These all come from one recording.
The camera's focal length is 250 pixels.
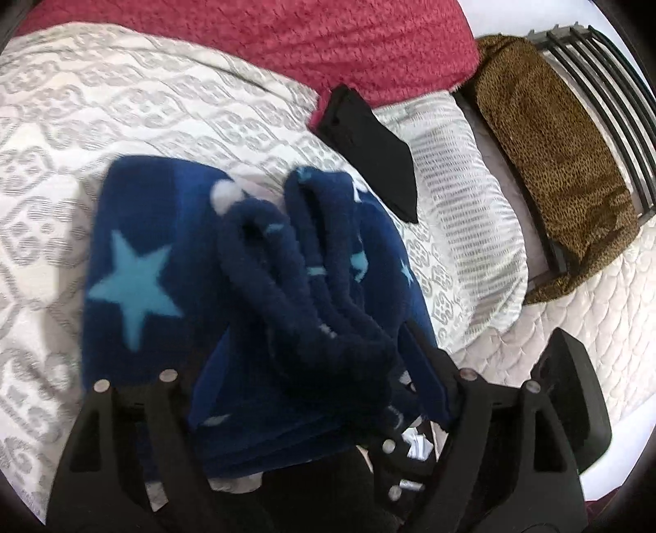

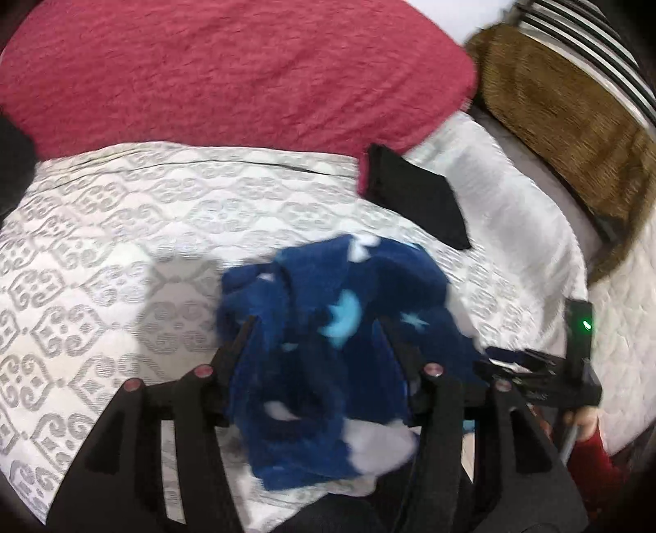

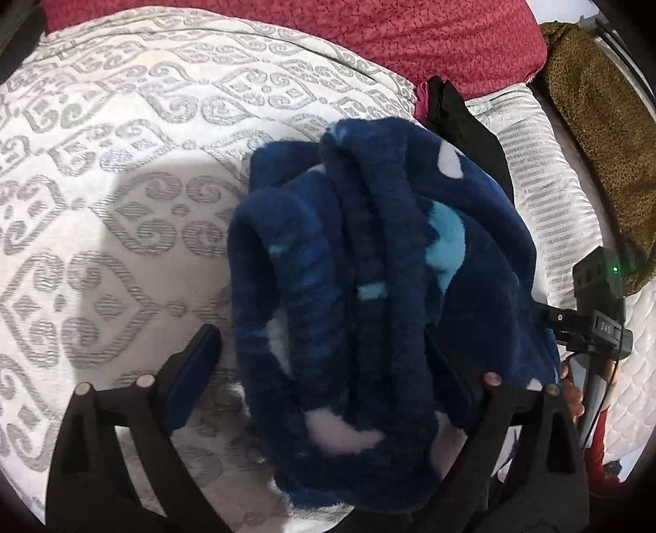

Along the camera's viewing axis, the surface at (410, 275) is 8.6 cm out.
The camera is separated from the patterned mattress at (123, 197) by 10.4 cm.
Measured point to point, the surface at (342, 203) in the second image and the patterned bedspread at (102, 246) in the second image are 40.1 cm apart.
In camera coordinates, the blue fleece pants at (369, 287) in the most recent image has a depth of 9.0 cm.
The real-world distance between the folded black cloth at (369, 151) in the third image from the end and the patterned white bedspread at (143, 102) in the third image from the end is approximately 40.8 cm.
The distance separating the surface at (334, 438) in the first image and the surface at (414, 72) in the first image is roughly 73.0 cm.
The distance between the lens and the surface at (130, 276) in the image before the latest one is 22.3 cm.
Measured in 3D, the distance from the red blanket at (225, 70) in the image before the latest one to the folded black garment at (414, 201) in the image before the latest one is 47.0 cm.
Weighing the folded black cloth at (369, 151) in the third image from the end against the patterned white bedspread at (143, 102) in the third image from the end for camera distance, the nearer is the patterned white bedspread.
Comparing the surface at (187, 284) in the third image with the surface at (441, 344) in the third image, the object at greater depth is the surface at (187, 284) in the third image.
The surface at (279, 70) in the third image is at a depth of 23.5 cm.
